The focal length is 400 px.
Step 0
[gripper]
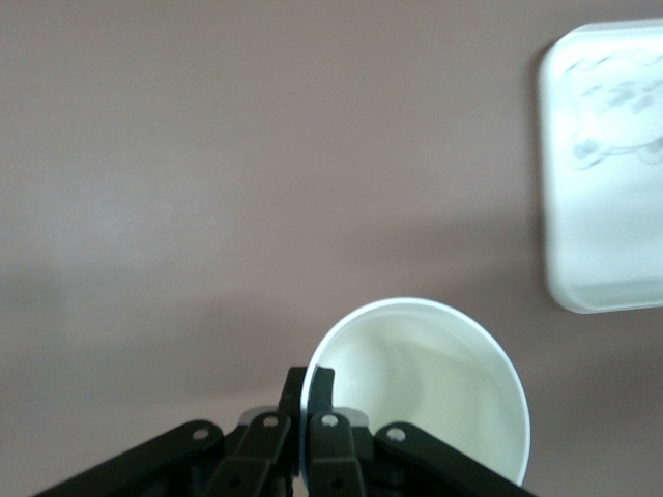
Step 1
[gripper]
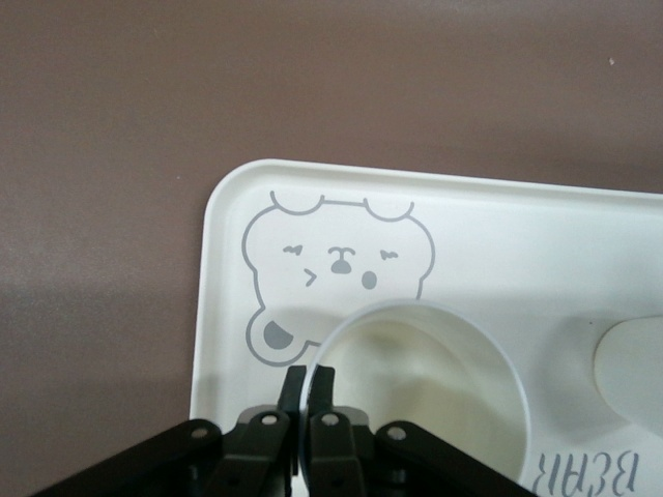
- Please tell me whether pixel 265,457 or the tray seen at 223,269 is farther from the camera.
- The tray seen at 223,269
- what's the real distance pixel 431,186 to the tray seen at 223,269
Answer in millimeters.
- 121mm
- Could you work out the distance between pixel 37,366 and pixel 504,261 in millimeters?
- 245mm
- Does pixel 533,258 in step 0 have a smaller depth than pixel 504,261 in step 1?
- No
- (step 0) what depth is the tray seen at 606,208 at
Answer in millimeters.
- 325mm
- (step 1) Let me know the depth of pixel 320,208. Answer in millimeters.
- 213mm
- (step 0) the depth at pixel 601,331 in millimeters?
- 335mm
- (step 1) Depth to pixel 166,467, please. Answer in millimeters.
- 98mm
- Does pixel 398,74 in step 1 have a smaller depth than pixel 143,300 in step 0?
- Yes
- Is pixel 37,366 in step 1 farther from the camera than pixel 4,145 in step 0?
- No
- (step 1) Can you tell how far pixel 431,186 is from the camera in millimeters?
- 223mm
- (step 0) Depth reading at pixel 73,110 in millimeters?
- 305mm
